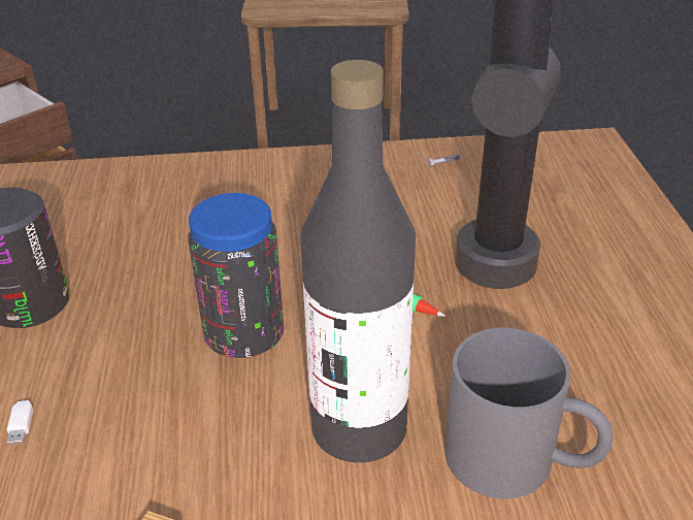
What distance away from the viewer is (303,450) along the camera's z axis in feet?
2.066

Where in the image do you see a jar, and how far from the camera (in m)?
[236, 273], 0.648 m

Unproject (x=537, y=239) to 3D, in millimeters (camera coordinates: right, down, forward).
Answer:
(185, -19, 787)

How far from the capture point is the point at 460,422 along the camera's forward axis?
57.2 centimetres

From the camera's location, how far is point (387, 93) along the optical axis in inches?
104.59

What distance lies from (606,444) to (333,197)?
25.5 centimetres

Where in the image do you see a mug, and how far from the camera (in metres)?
(513,435), 0.550 metres

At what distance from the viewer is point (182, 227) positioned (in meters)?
0.870

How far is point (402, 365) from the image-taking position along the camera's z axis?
1.900 feet

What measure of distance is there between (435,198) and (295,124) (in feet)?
5.780

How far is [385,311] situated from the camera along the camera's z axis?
53.2 cm

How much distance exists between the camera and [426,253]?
0.828m

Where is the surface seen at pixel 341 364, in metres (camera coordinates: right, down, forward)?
(-0.003, 0.072, 0.559)

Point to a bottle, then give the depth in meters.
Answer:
(358,282), 0.512 meters

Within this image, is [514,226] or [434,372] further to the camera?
[514,226]

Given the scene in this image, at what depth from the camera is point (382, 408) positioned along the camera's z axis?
58.8cm

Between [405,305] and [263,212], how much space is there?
16.8cm

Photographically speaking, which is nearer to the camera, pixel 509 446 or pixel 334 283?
pixel 334 283

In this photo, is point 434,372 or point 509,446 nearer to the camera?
point 509,446

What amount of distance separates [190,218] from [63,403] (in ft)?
0.614

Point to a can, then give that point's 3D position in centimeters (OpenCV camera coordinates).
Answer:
(12, 256), at (-28.4, -0.3, 69.6)
